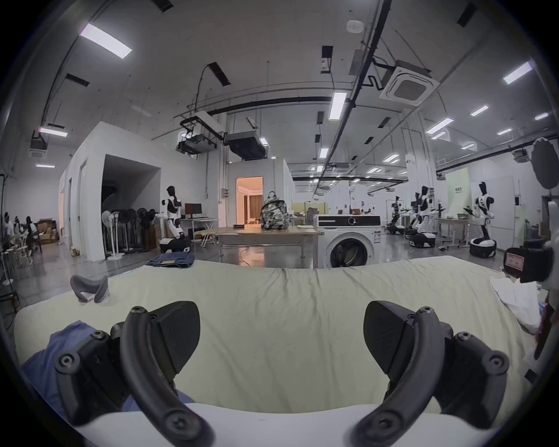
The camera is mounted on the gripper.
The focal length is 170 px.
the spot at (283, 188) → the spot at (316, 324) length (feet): 20.3
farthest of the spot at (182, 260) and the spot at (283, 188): spot at (283, 188)
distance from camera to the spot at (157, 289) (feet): 1.7
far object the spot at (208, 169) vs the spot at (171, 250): spot at (208, 169)
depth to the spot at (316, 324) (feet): 1.3
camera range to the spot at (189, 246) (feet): 11.2
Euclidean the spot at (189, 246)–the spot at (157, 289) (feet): 10.9
